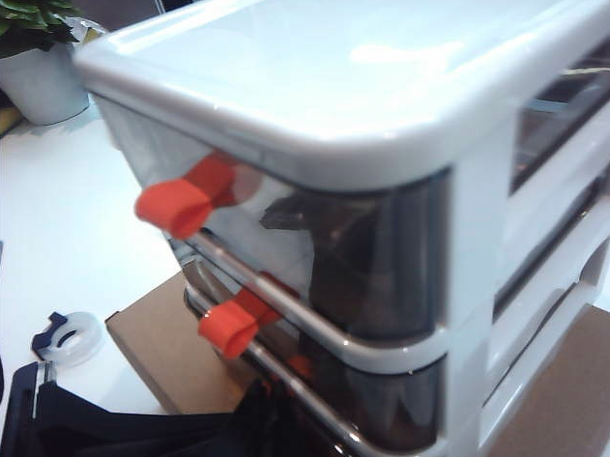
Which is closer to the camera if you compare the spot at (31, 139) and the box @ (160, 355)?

the box @ (160, 355)

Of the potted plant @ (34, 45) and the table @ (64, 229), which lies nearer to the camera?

the table

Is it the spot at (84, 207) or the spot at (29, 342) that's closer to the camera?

the spot at (29, 342)

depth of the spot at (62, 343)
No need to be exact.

15 inches

